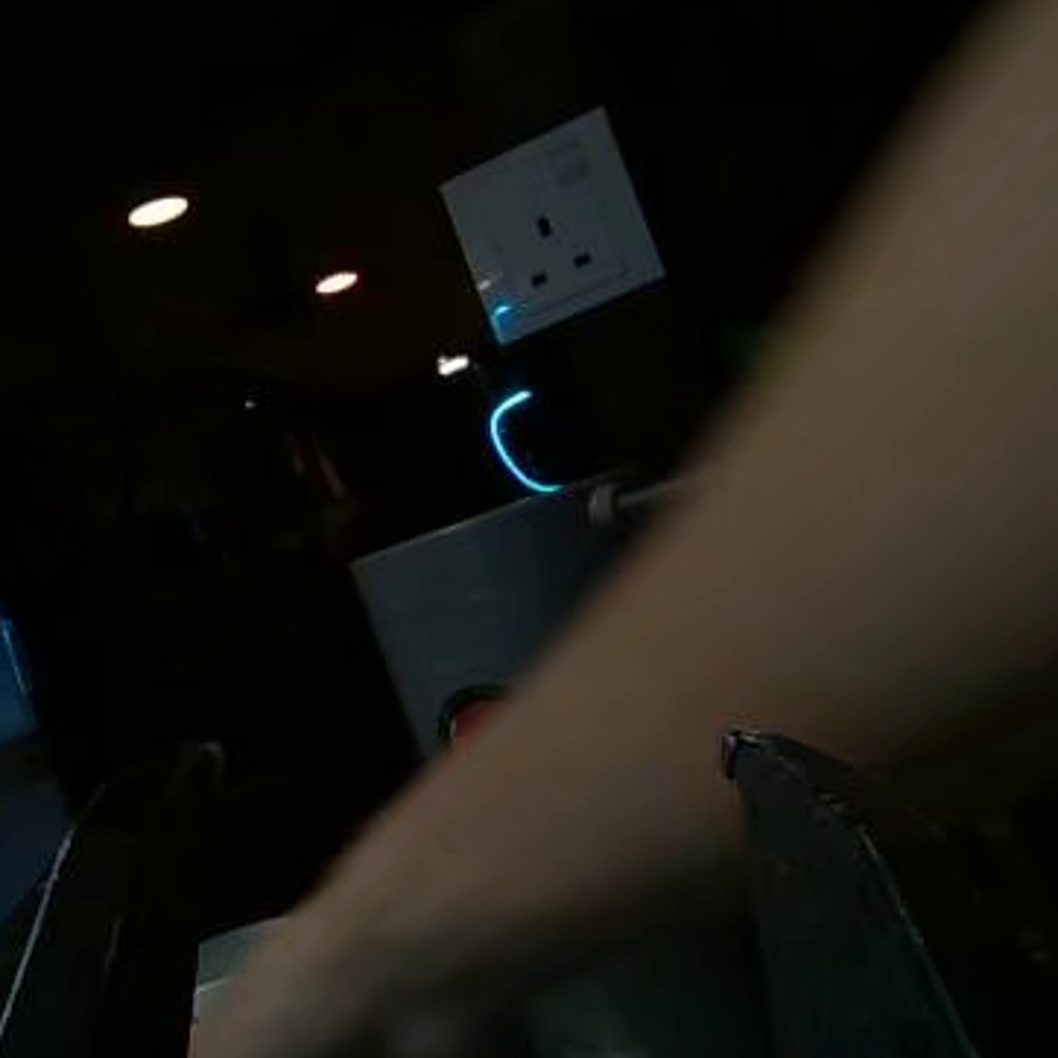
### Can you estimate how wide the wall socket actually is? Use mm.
My estimate is 87 mm.

